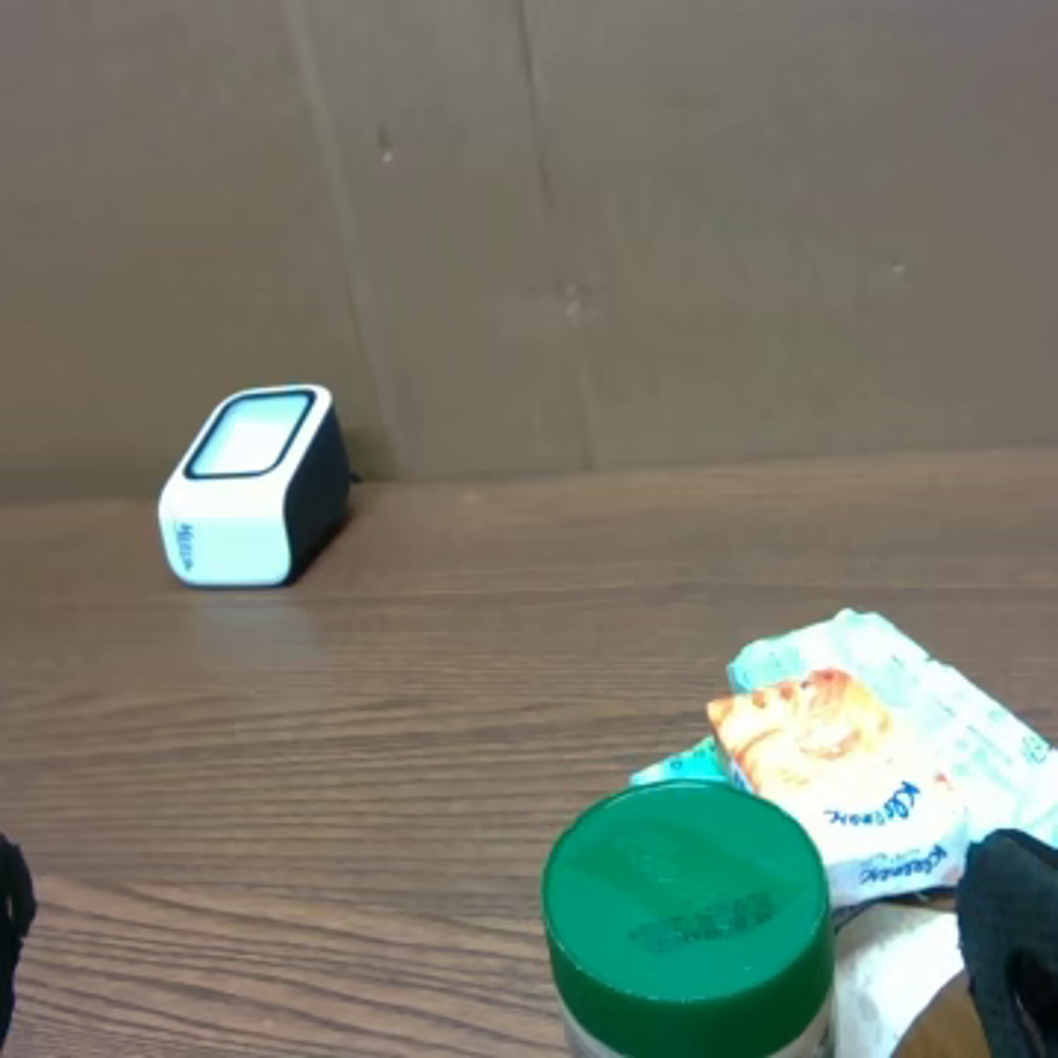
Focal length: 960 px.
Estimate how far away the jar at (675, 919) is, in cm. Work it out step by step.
True size ≈ 6.1 cm
Opposite edges: (545, 919), (830, 919)
Apparent size = 830 - 545 = 285 px
Distance = focal length * true size / apparent size = 960 * 6.1 / 285 = 20.5 cm
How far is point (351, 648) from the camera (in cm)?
49.9
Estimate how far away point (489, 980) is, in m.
0.299
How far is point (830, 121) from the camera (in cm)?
52.0
